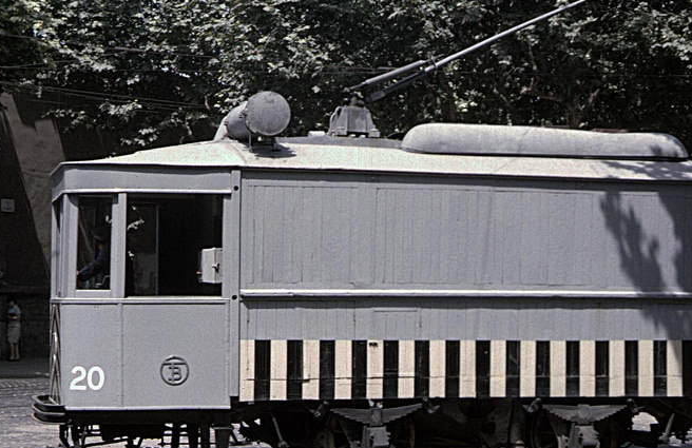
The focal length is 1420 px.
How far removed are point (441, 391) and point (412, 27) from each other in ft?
61.5

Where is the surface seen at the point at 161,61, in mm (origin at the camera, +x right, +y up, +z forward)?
(-4918, 4347, 38285)

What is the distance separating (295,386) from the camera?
1366 cm

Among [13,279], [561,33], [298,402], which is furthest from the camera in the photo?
[13,279]

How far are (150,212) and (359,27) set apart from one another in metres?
19.7

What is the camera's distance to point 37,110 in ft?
136

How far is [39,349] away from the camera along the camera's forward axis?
41.1 meters

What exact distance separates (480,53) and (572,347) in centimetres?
1833

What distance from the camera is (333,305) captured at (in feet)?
45.2

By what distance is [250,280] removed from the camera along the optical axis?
13665 millimetres

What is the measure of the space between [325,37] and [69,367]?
67.5 ft

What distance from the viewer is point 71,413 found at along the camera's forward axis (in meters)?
13.3

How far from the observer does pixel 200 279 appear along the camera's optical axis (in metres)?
13.7

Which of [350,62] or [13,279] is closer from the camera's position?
[350,62]

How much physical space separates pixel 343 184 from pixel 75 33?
87.5 ft

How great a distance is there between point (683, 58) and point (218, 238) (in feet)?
58.7

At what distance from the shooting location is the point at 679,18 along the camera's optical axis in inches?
1170

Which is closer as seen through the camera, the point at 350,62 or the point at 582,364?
the point at 582,364

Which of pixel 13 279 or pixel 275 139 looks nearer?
pixel 275 139

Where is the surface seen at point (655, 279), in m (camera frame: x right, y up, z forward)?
(3.19, -0.58, 14.55)

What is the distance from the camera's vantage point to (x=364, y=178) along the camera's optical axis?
45.8 ft

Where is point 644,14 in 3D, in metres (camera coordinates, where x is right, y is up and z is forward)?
(6.30, 4.44, 29.76)

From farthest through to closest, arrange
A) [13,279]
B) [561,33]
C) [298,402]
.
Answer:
[13,279] > [561,33] > [298,402]
